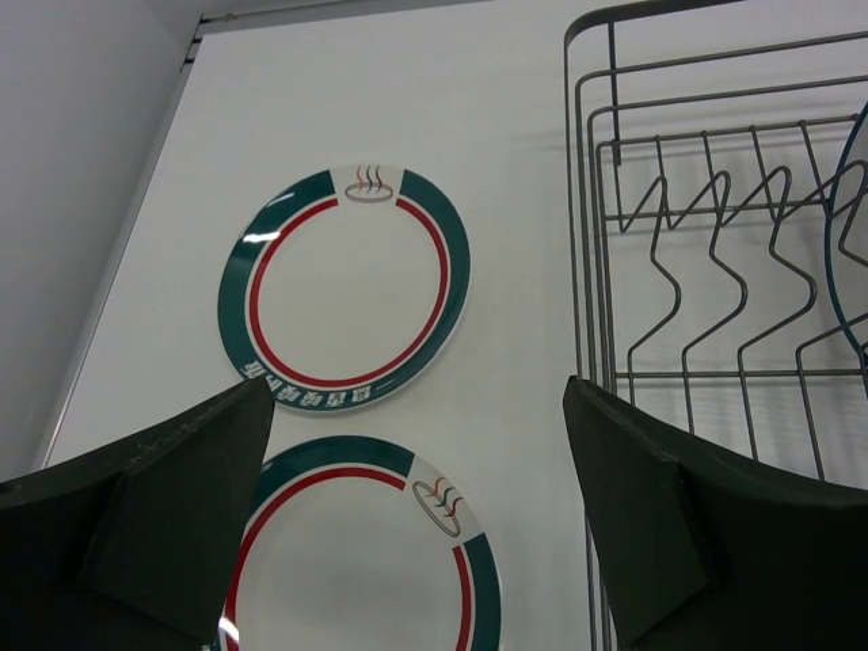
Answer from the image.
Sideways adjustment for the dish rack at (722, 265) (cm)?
Maybe 19.3 centimetres right.
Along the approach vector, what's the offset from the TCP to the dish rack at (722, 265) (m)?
0.169 metres or so.
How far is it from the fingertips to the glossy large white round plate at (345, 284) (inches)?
10.6 inches from the fingertips.
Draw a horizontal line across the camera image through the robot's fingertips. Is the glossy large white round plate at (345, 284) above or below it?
In the camera image, the glossy large white round plate at (345, 284) is above the robot's fingertips.
